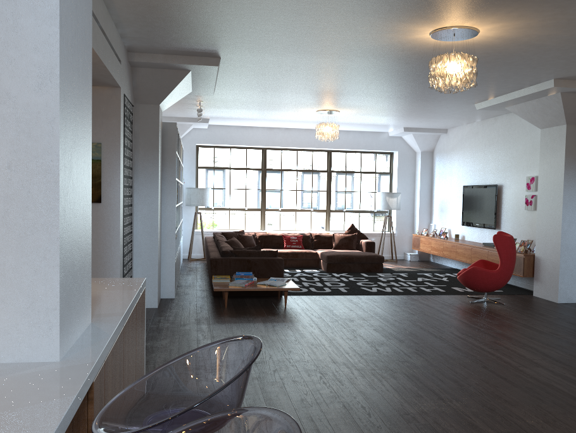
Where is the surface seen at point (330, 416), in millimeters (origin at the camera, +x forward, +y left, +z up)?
(3684, -278, -1322)

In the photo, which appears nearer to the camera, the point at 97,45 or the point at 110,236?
the point at 97,45

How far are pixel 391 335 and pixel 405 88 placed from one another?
12.1 feet

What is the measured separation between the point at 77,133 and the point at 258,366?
10.1ft

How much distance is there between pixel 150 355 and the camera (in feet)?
16.4

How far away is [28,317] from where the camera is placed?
192cm

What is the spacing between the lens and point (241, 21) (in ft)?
16.5

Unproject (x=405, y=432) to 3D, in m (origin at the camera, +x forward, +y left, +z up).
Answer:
(3.46, -0.73, -1.34)

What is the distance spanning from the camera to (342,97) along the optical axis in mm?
8721

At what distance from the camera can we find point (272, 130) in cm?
1277

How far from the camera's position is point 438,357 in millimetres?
5109

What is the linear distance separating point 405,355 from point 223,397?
13.1 ft

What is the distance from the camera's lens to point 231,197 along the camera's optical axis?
13021 millimetres

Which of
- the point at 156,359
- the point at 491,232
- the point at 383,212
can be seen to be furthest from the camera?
the point at 383,212

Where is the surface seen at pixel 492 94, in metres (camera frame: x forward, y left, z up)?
(8.23, -2.99, 1.78)

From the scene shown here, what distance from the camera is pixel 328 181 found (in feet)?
43.7

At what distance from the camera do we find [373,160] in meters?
13.6

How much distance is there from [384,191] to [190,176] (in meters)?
4.65

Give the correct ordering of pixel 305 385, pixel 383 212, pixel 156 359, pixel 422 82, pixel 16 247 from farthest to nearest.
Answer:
pixel 383 212 → pixel 422 82 → pixel 156 359 → pixel 305 385 → pixel 16 247

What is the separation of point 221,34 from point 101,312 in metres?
3.53

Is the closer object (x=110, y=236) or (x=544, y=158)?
(x=110, y=236)

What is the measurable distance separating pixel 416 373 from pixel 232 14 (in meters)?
3.41

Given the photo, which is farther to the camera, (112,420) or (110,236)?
(110,236)
